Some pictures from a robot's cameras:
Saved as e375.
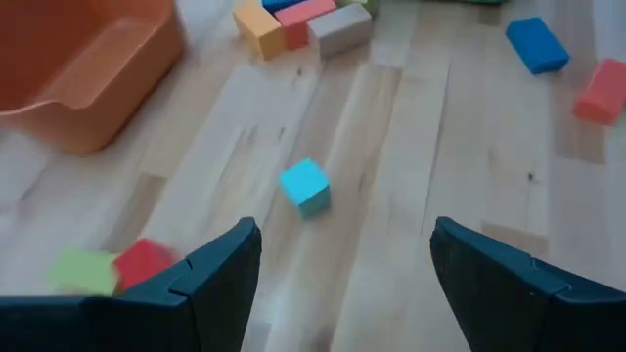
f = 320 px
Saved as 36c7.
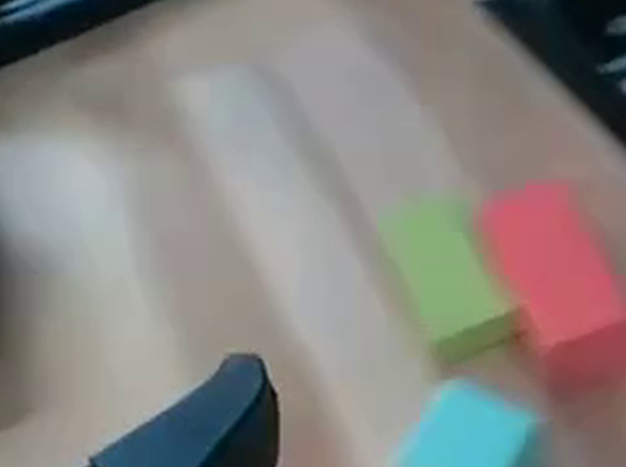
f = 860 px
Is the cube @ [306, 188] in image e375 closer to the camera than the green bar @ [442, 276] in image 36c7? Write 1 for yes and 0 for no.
1
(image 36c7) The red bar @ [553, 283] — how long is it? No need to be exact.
Roughly 72 mm.
